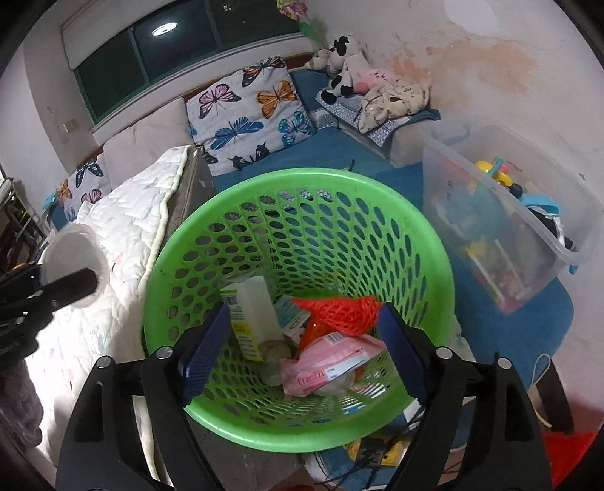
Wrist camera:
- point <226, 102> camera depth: 913 mm
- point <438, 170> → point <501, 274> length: 252 mm
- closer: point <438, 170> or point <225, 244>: Point <225, 244>
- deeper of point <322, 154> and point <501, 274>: Point <322, 154>
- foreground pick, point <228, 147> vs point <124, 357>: Point <124, 357>
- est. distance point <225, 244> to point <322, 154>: 782 mm
